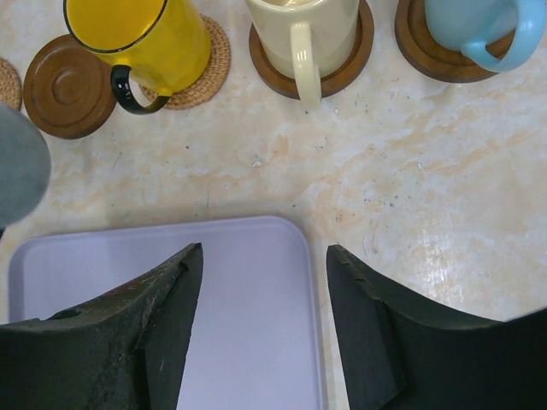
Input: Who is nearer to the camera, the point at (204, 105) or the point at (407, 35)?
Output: The point at (407, 35)
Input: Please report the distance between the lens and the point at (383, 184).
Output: 27.9 cm
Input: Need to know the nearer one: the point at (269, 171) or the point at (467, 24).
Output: The point at (467, 24)
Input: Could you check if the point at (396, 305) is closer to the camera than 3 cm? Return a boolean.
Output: False
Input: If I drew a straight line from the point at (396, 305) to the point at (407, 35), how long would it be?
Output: 26.7 cm
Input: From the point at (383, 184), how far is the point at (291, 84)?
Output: 11.7 cm
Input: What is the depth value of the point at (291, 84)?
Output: 29.0 cm
